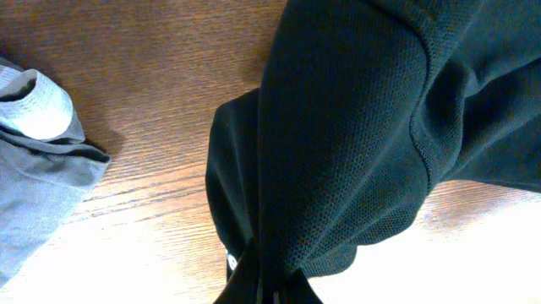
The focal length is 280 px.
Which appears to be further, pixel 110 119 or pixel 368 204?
pixel 110 119

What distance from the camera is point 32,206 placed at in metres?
0.138

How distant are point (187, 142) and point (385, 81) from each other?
12.3 cm

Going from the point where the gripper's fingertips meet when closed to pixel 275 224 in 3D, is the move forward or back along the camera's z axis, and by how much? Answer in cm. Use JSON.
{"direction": "back", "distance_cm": 1.9}

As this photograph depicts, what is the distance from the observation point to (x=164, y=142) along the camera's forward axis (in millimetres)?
164

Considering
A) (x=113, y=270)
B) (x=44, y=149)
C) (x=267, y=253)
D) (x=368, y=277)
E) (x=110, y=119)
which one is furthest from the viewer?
(x=368, y=277)

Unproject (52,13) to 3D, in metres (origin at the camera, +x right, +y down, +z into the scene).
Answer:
(-0.111, -0.070, 0.138)

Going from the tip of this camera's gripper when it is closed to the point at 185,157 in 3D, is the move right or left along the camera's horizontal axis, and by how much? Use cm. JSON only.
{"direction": "left", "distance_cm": 5.2}

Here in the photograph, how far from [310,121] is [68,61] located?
14.2 cm

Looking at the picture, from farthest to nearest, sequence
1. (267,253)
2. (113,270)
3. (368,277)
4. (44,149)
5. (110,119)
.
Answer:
(368,277) > (113,270) > (110,119) > (44,149) > (267,253)

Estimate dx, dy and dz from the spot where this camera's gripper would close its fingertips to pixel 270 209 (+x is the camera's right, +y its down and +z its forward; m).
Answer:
(0.000, -0.017, -0.017)

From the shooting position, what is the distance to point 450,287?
9.22 inches

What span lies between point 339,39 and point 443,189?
0.574ft

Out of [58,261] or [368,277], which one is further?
[368,277]

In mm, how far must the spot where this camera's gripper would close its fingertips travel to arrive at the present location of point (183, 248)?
113

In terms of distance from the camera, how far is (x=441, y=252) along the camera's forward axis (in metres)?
0.222

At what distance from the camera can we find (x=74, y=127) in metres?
0.139

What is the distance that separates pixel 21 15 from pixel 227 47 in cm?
10.2

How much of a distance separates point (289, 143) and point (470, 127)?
0.148m

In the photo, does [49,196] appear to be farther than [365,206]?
Yes

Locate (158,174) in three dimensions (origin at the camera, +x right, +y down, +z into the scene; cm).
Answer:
(-7.0, 1.3, 16.9)

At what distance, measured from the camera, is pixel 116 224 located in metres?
0.174

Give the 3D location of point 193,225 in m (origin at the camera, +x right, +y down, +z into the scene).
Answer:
(-0.052, 0.048, 0.182)

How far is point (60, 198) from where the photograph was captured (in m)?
0.142

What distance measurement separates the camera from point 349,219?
9.1 cm

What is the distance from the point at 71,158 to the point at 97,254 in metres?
0.075

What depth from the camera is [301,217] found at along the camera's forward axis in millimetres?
75
